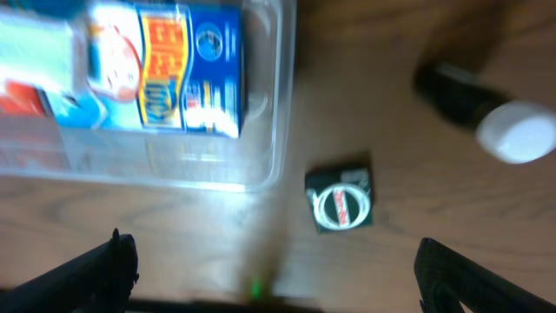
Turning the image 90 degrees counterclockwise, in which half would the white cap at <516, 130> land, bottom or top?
top
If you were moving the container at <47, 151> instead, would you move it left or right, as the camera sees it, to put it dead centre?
right
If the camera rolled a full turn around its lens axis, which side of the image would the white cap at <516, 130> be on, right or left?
right
